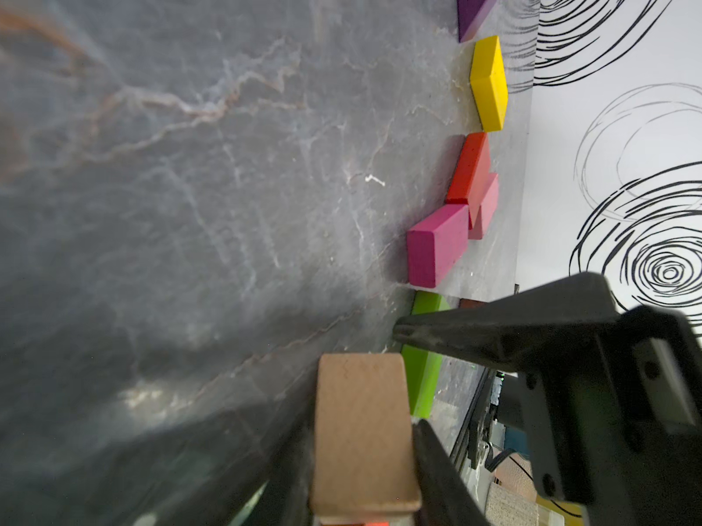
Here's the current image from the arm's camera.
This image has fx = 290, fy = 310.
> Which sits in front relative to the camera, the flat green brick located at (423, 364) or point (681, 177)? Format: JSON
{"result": "flat green brick located at (423, 364)"}
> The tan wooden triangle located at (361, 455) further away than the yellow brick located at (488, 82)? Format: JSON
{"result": false}
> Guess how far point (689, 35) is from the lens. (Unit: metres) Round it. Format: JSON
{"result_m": 0.42}
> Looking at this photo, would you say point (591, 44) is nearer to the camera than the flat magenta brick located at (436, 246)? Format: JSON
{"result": false}
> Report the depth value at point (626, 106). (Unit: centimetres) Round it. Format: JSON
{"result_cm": 47}
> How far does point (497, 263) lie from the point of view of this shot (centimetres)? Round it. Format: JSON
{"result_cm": 38}
